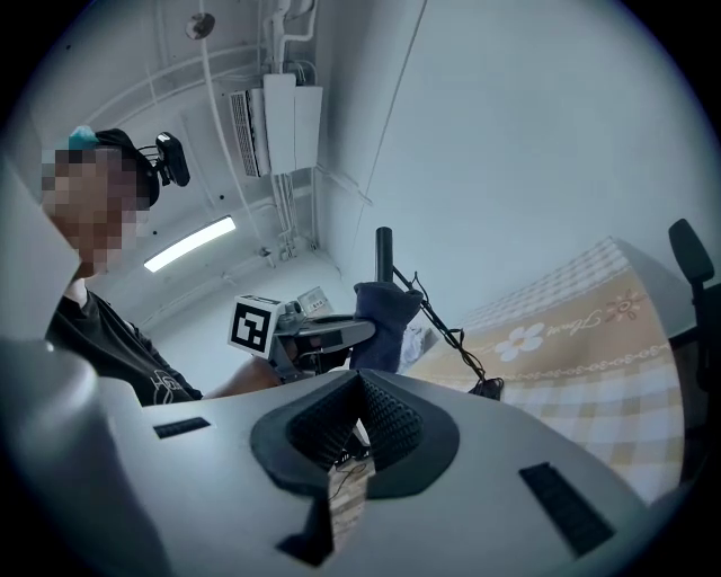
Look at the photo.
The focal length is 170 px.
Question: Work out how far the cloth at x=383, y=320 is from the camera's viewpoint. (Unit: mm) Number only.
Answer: 232

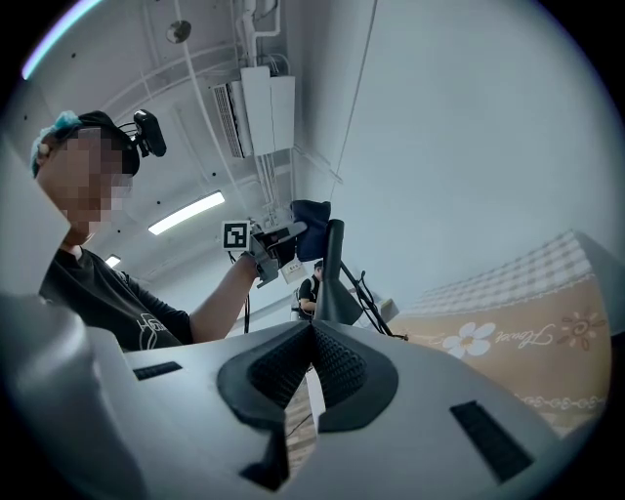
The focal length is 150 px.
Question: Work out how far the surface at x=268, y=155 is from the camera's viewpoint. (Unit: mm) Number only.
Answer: 1867

